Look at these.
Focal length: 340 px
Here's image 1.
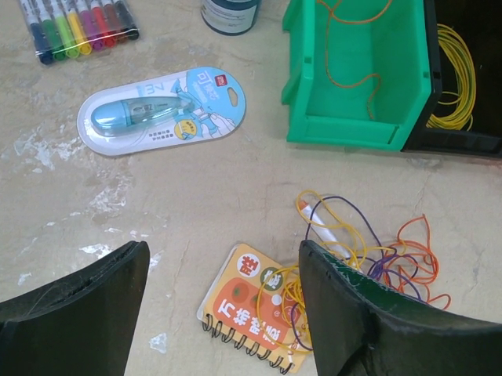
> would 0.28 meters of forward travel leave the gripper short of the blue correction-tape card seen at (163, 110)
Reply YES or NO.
NO
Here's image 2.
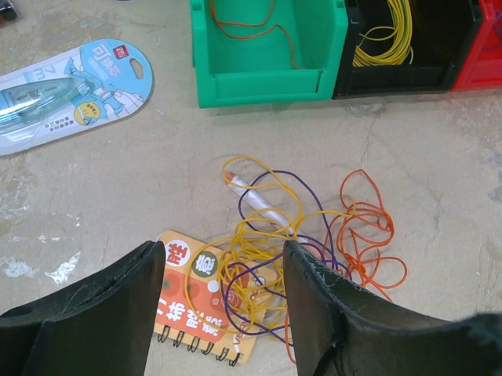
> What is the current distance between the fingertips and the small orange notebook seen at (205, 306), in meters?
0.146
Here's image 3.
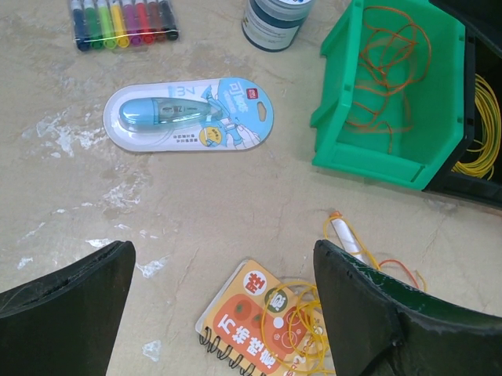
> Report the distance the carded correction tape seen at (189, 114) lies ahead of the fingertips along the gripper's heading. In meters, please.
0.190
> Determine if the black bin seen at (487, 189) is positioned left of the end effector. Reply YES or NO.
NO
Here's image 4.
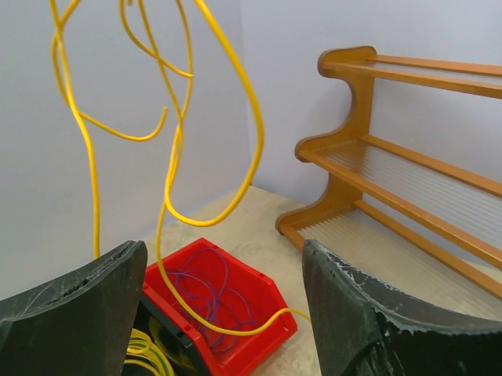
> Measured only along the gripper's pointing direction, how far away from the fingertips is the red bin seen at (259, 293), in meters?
0.109
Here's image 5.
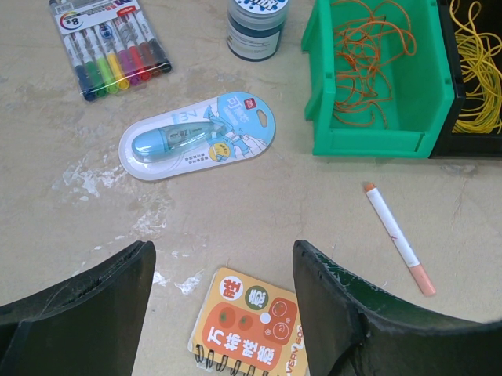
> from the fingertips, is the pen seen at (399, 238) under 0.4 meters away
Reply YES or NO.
YES
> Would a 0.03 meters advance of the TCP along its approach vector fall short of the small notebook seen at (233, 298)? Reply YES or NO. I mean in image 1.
YES
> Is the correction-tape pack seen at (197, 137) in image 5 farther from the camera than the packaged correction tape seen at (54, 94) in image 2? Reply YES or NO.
YES
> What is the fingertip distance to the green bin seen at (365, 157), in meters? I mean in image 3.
0.220
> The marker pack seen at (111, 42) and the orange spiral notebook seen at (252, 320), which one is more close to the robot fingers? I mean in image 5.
orange spiral notebook
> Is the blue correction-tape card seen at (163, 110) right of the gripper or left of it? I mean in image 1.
left
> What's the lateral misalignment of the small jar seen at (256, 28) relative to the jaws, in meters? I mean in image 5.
0.025 to the right
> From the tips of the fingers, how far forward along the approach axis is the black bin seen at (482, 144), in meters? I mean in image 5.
0.180
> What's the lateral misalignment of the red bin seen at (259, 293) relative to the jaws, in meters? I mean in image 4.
0.032 to the right
